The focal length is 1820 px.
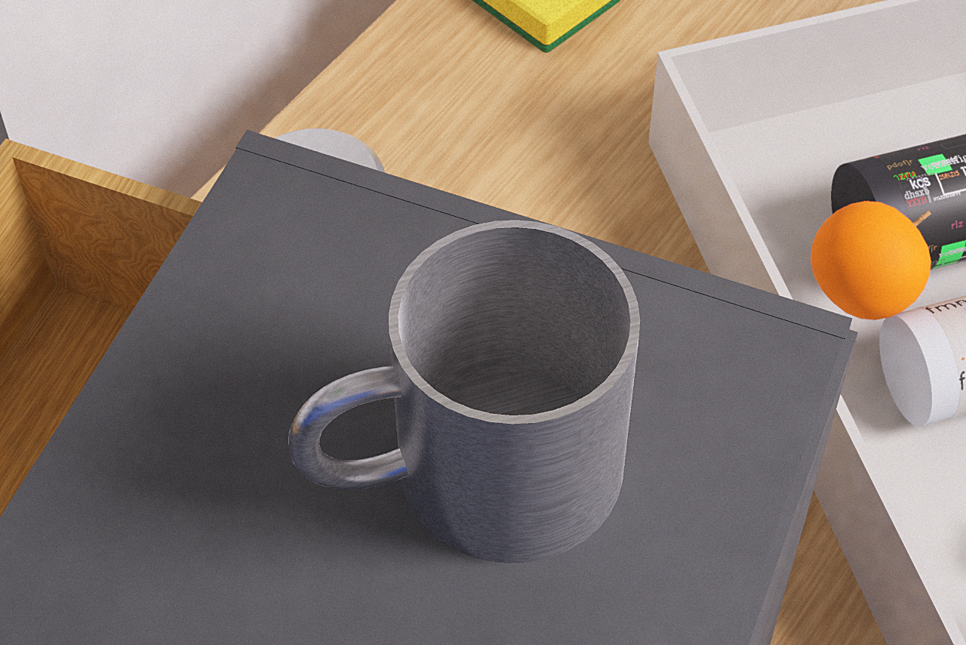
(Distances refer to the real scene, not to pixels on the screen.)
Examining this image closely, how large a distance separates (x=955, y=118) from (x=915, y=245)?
199 millimetres

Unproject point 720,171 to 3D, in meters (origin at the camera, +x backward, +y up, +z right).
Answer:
(-0.953, 0.079, 0.124)

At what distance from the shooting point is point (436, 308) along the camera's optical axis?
60.2cm

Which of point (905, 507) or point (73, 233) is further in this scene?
point (905, 507)

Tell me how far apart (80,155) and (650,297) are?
20.87 inches

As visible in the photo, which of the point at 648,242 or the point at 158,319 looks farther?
the point at 648,242

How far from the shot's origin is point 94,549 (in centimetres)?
61.4

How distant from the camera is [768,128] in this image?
1.07 metres

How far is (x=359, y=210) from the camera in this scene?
2.296 feet

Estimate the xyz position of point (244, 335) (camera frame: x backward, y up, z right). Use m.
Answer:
(-0.665, -0.005, -0.087)

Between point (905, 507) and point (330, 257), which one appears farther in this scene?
point (905, 507)

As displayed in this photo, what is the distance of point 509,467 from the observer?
1.837 ft

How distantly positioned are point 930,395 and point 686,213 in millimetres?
189

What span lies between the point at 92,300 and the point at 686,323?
11.75 inches

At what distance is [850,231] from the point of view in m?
0.90

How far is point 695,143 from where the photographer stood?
38.50 inches

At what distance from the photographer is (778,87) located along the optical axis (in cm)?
105.2
